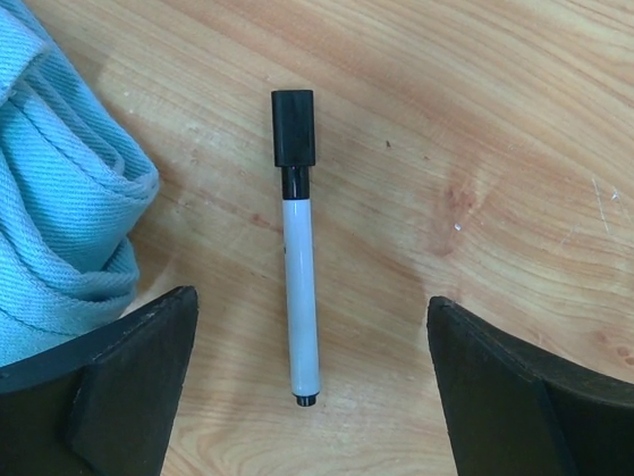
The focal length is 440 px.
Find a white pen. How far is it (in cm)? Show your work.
Pixel: (294, 119)
Opposite edges: (292, 91), (306, 406)
Span in the image = √((306 - 292)² + (406 - 91)²) = 315 px
Real span ≈ 10.3 cm
Depth = focal length × real span / span in the image = 440 × 10.3 / 315 = 14.4 cm
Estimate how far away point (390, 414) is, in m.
0.164
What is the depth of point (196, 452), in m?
0.161
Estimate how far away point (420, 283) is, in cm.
15.8
